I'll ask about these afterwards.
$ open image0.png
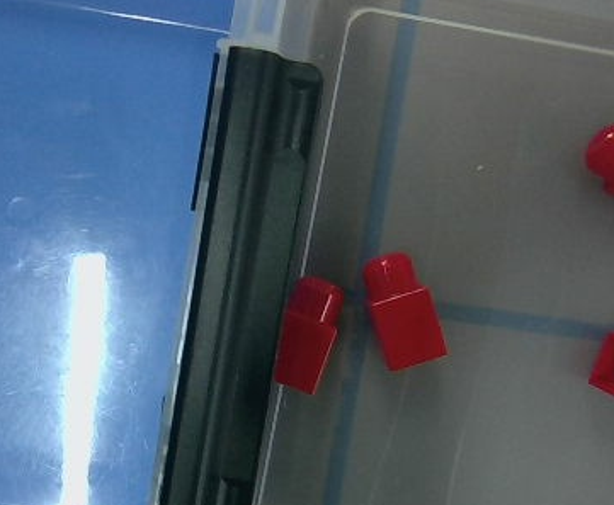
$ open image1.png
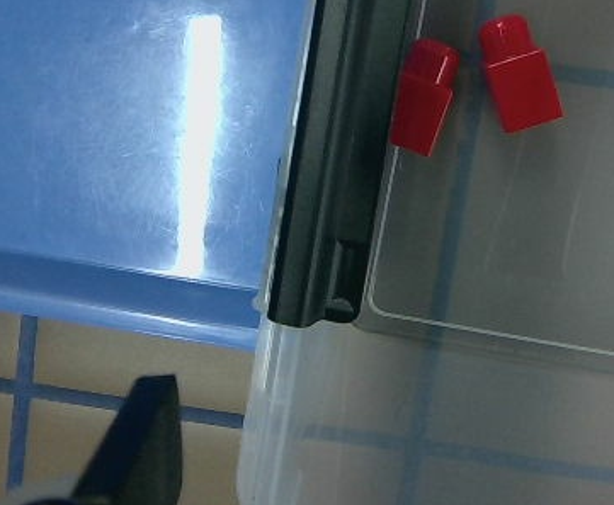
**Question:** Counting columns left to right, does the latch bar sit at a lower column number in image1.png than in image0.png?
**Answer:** no

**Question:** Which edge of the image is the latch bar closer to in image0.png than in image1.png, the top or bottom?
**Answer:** bottom

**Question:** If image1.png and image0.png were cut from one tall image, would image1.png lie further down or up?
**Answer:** down

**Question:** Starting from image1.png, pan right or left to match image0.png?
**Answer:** right

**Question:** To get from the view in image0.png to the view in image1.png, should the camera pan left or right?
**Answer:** left

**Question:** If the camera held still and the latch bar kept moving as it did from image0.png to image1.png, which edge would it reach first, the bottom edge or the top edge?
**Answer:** the top edge

